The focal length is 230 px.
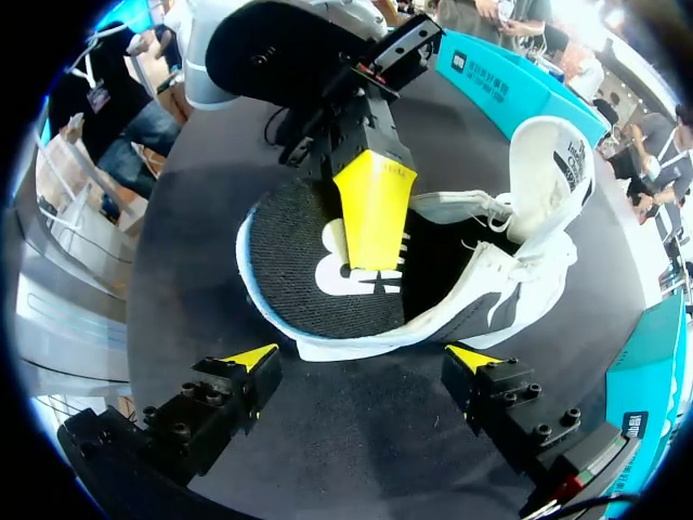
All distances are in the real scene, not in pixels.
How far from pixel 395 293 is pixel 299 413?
0.148m

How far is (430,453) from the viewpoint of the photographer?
14.6 centimetres

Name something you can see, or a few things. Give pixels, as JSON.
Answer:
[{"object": "insole", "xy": [315, 272]}]

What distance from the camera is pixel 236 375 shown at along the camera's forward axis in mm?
65

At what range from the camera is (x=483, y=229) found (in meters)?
0.118

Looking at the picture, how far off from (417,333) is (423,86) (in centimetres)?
51.6

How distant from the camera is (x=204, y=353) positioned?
17.2 centimetres

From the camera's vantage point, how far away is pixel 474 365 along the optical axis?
0.267ft

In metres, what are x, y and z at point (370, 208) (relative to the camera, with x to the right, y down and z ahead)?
(0.003, -0.019, 0.074)

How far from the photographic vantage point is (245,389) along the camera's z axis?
2.63 inches

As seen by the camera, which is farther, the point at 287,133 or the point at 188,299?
the point at 188,299

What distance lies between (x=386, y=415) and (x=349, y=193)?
17.5cm

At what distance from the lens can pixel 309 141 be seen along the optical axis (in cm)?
12.2

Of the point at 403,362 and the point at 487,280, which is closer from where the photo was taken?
the point at 487,280

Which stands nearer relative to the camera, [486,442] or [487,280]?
[487,280]

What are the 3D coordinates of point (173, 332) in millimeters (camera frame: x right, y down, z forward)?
(-204, 71, 177)

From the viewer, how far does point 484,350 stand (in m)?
0.182
